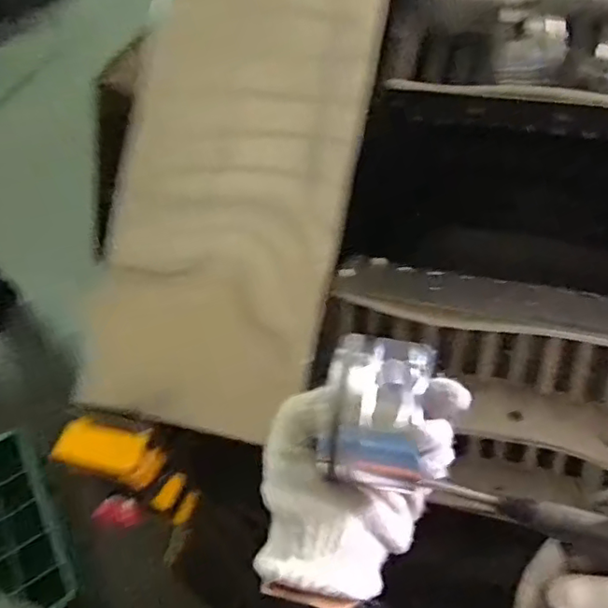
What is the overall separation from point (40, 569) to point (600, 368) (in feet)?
4.796

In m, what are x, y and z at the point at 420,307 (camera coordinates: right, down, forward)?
(0.099, 0.003, 0.472)

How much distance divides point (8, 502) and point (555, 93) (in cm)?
153.2

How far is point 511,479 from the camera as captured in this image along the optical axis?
1.848ft

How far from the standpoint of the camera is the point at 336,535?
0.331 m

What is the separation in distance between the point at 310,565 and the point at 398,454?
0.080m

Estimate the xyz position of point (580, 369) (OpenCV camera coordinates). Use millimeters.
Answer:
(249, 59, 491)

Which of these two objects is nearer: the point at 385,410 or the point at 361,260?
the point at 385,410

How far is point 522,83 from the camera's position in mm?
499

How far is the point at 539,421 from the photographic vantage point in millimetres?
499

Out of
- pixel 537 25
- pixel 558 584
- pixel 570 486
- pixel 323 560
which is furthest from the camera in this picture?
pixel 570 486

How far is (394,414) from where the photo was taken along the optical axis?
29.8cm

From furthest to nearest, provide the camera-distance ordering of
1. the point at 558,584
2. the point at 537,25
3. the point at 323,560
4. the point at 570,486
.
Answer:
the point at 570,486, the point at 537,25, the point at 323,560, the point at 558,584

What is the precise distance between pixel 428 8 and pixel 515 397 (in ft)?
1.262

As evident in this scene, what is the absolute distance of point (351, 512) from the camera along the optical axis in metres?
0.336

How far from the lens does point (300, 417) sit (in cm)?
33.6

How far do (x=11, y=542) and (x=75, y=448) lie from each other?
1.134 metres

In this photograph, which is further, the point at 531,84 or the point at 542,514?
the point at 531,84

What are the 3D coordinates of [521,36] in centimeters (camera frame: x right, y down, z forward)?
(19.3, -23.7, 48.3)

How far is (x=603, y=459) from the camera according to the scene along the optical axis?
0.476m

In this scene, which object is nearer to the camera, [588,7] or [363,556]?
[363,556]

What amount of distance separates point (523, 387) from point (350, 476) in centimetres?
26.8

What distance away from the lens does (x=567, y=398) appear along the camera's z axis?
505 mm
